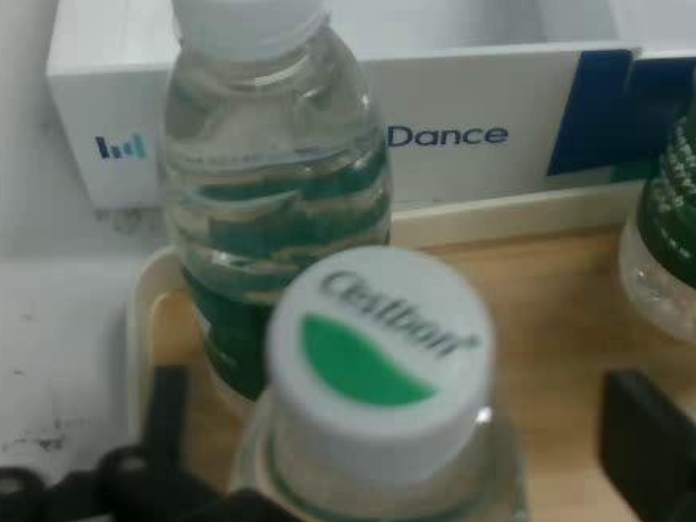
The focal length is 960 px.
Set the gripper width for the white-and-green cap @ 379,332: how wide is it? That'd be about 3.5 cm.
